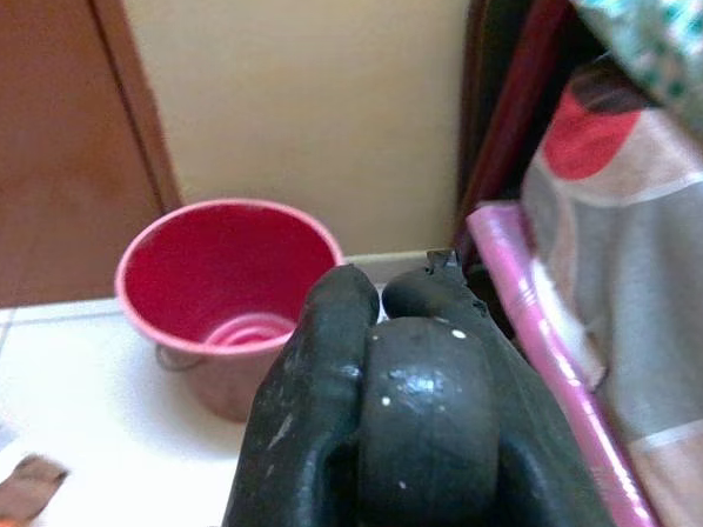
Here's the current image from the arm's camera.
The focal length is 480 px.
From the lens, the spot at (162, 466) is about 0.72 m away.
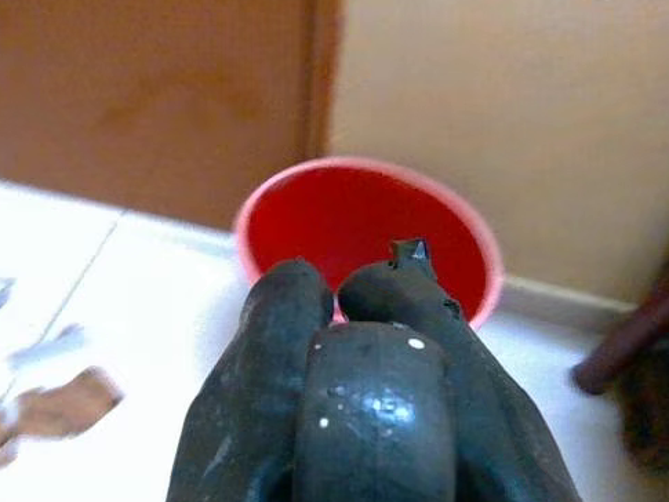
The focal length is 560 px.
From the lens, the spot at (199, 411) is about 0.06 m away.
